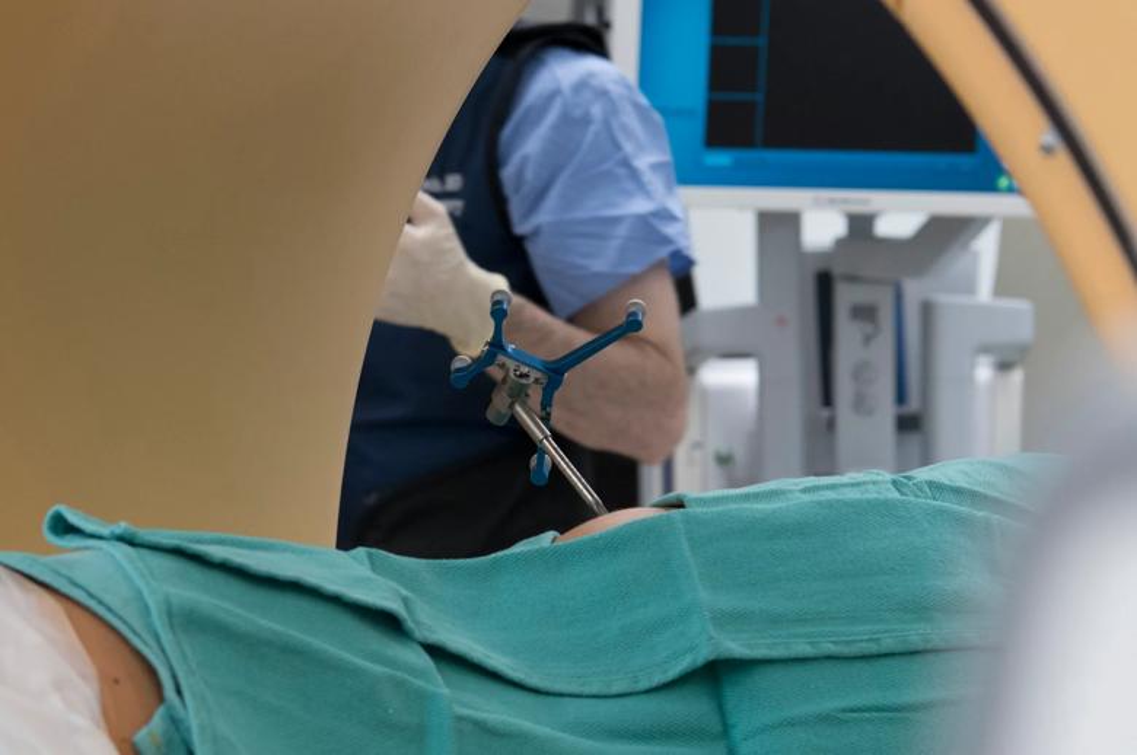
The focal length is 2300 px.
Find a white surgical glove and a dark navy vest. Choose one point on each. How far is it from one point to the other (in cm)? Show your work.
White surgical glove: pixel (439, 282), depth ≈ 193.4 cm
Dark navy vest: pixel (420, 357), depth ≈ 203.6 cm
Offset across the image ≈ 6.7 cm
Depth offset = 203.6 - 193.4 = 10.2 cm
Distance = √(offset across the image² + depth offset²) = √(6.7² + 10.2²) = 12.2 cm
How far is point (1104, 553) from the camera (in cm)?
101.7
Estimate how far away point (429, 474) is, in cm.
205.9
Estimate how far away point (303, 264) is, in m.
1.602
